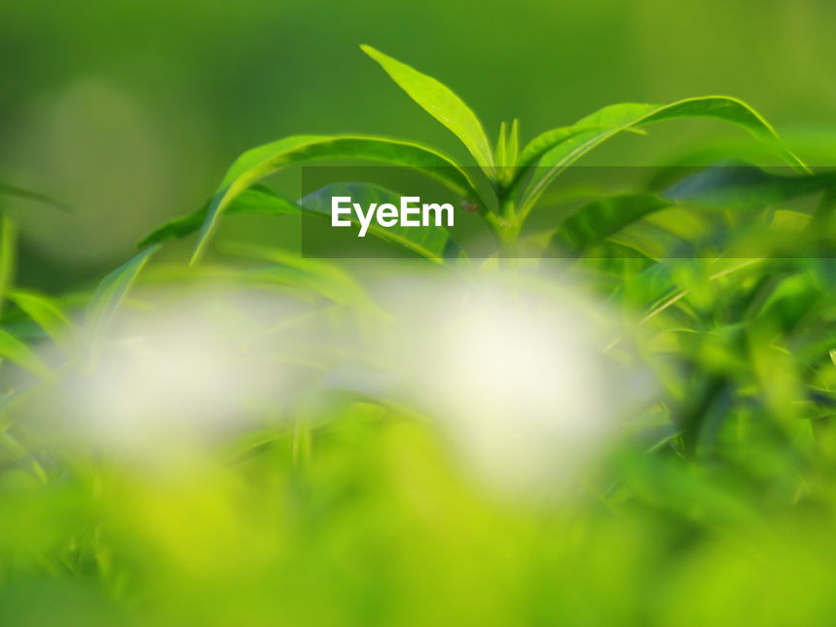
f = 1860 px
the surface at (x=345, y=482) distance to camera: 35.9 cm
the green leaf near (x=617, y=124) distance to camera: 42.6 cm
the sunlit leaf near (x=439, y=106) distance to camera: 43.6 cm
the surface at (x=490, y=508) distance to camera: 32.1 cm
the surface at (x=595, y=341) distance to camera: 39.8 cm
